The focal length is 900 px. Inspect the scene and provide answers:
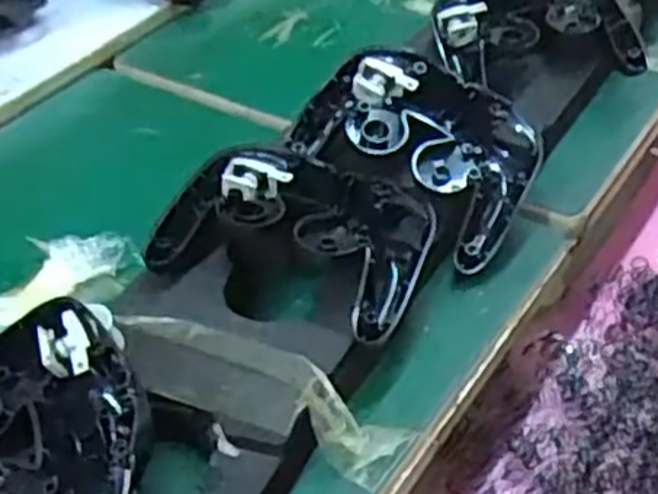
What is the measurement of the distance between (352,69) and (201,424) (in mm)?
236

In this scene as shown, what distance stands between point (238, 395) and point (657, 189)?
431 mm

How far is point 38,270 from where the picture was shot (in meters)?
0.53

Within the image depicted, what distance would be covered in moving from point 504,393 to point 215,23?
412 mm

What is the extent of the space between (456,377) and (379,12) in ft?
1.32

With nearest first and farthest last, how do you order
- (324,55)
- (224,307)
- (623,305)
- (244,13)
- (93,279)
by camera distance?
(224,307) < (93,279) < (623,305) < (324,55) < (244,13)

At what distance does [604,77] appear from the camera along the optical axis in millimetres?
601

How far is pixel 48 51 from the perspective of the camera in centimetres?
74.8

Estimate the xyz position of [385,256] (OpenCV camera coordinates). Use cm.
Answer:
(2.9, 0.5, 46.7)

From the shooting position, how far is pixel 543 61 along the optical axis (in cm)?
59.5

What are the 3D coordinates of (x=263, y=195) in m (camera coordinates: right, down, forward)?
(-0.036, -0.029, 0.504)

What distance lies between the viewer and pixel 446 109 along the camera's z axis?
54.2cm

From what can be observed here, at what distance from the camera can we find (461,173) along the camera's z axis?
516mm

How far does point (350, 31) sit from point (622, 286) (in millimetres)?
309

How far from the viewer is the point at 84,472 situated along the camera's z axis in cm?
38.6

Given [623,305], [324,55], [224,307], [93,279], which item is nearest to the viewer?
[224,307]

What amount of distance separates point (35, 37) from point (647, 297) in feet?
1.72

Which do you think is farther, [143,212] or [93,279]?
[143,212]

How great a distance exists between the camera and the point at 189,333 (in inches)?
17.74

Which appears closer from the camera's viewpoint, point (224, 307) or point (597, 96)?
point (224, 307)

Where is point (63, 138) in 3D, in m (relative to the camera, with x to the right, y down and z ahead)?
(-0.183, -0.074, 0.630)

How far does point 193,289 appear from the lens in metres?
0.47

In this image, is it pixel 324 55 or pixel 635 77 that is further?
pixel 324 55
